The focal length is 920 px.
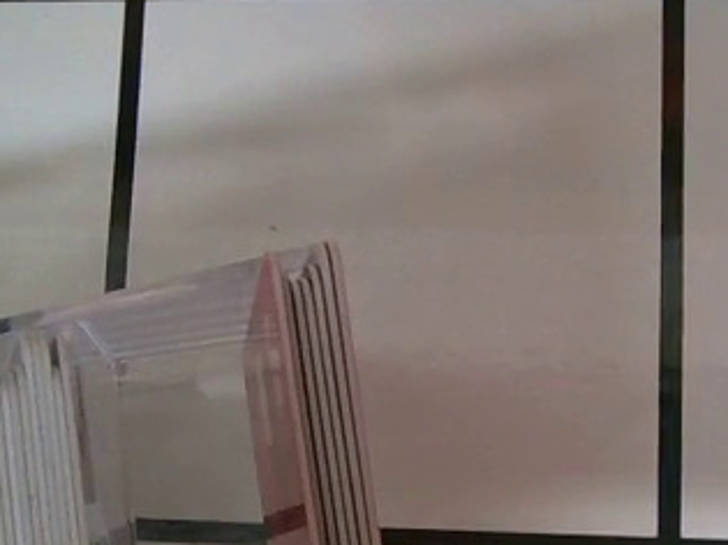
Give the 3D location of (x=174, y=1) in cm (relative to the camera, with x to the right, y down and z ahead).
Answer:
(-3.5, -5.0, 18.2)

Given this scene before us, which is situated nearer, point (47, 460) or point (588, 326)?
point (47, 460)

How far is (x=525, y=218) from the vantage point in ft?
0.529

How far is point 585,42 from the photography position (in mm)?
166

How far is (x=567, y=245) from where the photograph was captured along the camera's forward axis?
15.9 cm

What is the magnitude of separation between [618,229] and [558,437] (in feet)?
0.124

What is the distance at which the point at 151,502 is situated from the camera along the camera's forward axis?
0.163 m

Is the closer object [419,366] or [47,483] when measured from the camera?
[47,483]

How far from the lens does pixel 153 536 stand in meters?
0.162

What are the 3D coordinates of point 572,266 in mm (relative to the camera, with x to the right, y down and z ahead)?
(36, -1, 158)

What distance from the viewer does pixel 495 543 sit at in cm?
15.1

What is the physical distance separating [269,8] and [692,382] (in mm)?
103

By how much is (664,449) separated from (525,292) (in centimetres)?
3.6

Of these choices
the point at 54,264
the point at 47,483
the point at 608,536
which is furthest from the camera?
the point at 54,264

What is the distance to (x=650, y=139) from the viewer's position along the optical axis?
0.524 feet

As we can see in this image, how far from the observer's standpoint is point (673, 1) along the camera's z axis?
0.164 meters

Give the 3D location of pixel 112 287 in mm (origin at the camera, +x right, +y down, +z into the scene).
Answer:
(-45, 3, 173)

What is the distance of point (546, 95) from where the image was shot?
165 millimetres

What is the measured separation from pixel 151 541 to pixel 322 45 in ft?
0.310

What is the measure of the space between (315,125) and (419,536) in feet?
0.250

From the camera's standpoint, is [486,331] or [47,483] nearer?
[47,483]

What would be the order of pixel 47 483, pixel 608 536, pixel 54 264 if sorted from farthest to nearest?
pixel 54 264
pixel 608 536
pixel 47 483
